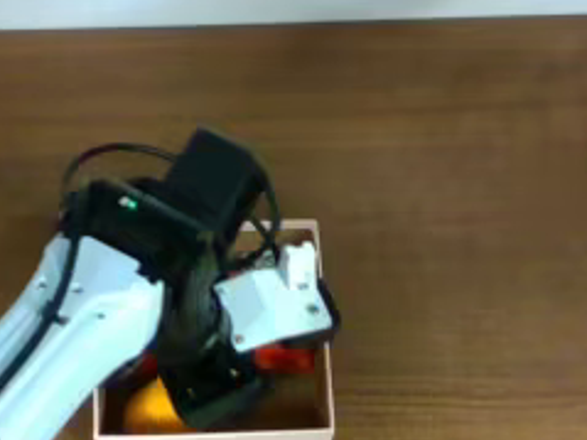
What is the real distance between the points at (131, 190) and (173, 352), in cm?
13.9
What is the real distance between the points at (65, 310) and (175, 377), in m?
0.225
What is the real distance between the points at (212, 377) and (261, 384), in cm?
3.4
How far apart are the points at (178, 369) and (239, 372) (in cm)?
4.1
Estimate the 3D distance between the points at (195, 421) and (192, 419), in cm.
0.5
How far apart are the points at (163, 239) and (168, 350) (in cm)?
13.6
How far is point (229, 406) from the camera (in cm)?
76.8
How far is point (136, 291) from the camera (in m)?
0.569
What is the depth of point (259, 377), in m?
0.747
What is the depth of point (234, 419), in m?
0.823
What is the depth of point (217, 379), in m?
0.756
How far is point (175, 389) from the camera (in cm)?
76.3
